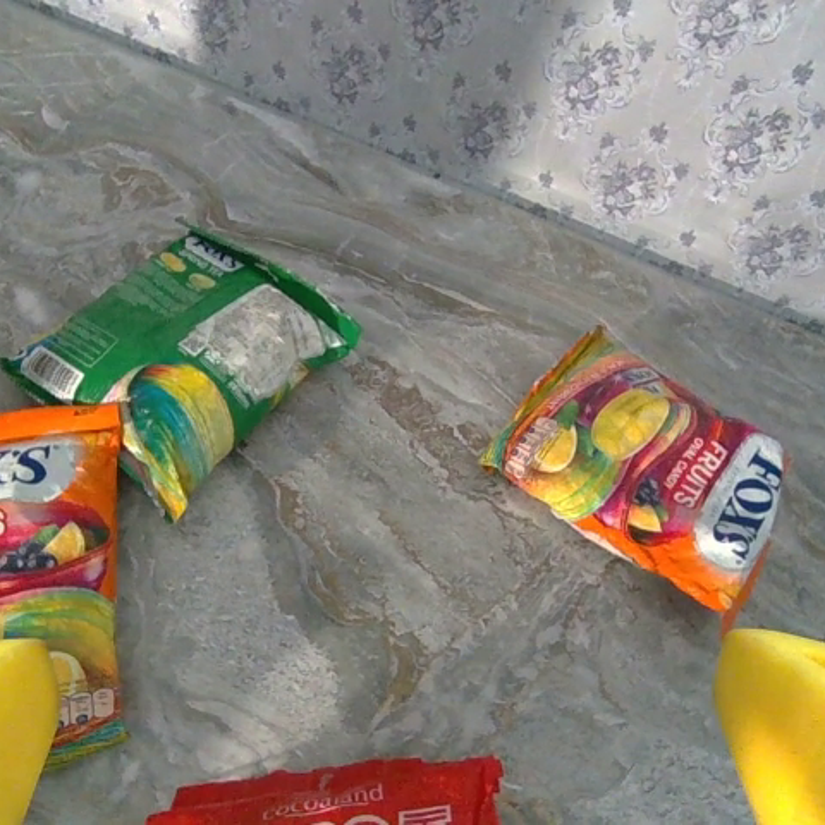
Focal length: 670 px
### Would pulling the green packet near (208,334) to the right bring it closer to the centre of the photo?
yes

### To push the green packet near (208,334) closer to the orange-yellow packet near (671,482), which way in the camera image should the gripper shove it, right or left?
right

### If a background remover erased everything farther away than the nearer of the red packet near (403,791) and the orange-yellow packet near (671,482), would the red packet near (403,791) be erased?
no

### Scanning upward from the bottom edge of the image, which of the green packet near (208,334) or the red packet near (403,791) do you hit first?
the red packet

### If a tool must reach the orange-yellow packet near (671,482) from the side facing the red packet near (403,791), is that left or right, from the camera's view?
left

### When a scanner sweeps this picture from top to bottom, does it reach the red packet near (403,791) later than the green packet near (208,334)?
yes

